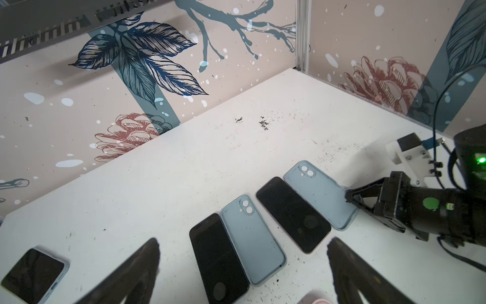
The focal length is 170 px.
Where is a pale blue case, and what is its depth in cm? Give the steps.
Pixel: (257, 247)
Endpoints: (235, 249), (268, 229)
Span in the image = √((268 − 235)² + (249 − 229)²) = 39 px
Physical span ≈ 7.4 cm
Depth = focal length × physical span ÷ span in the image = 170 × 7.4 ÷ 39 = 32.3 cm
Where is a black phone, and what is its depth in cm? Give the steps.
Pixel: (301, 221)
Endpoints: (280, 225), (305, 200)
Span in the image = √((305 − 280)² + (225 − 200)²) = 35 px
Physical span ≈ 7.0 cm
Depth = focal length × physical span ÷ span in the image = 170 × 7.0 ÷ 35 = 34.0 cm
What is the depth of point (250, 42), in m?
0.63
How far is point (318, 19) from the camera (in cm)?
59.8
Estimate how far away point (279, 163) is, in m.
0.44
